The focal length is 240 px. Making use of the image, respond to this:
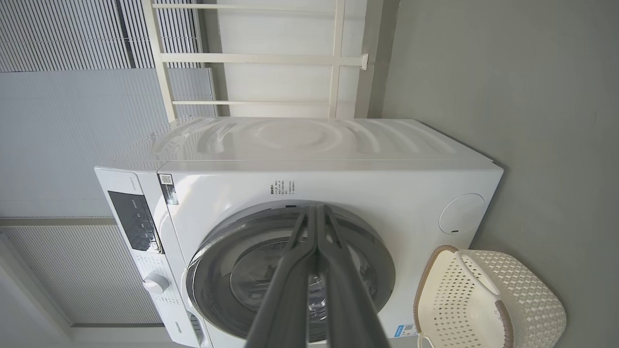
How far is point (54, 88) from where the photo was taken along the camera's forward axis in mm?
1020

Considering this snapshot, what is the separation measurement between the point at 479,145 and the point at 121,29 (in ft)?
4.455

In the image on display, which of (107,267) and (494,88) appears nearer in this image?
(494,88)

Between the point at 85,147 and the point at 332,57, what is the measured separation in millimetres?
1295

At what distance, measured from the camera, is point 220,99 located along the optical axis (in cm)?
108.6

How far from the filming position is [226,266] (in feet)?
1.622

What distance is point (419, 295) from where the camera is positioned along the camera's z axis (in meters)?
0.582

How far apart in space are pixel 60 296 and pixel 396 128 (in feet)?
8.437

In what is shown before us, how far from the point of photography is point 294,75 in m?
1.070

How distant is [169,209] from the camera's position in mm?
440

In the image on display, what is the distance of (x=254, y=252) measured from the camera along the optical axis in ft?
1.609

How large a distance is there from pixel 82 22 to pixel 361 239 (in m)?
1.359

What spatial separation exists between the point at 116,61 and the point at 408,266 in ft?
4.474

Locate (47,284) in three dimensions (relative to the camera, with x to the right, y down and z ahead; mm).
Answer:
(-1884, 816, 1586)

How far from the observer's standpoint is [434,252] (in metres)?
0.541

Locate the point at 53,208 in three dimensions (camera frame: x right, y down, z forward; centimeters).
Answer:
(-148.3, 21.3, 130.2)

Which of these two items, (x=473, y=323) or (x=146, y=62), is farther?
(x=146, y=62)

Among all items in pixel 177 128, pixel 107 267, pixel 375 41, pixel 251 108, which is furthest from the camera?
pixel 107 267

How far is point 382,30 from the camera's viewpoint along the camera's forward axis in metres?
0.915

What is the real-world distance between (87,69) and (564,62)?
1.561 metres

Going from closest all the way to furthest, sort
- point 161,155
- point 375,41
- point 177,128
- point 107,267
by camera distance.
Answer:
point 161,155
point 177,128
point 375,41
point 107,267

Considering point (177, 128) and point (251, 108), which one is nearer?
point (177, 128)

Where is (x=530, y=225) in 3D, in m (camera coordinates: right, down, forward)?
(0.411, 0.101, 0.425)
